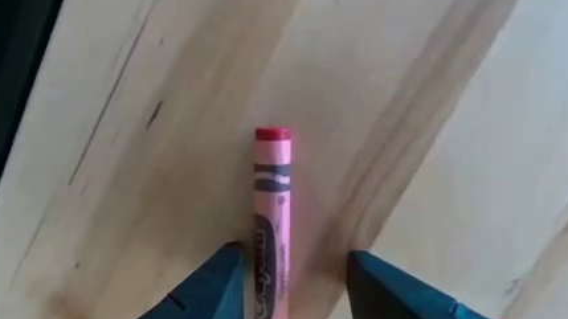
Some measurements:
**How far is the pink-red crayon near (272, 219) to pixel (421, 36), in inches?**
2.1 in.

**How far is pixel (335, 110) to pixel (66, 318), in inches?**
3.7 in.

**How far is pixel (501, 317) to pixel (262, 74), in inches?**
3.4 in.

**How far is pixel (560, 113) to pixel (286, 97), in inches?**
2.5 in.

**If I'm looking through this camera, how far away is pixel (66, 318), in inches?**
4.5 in.

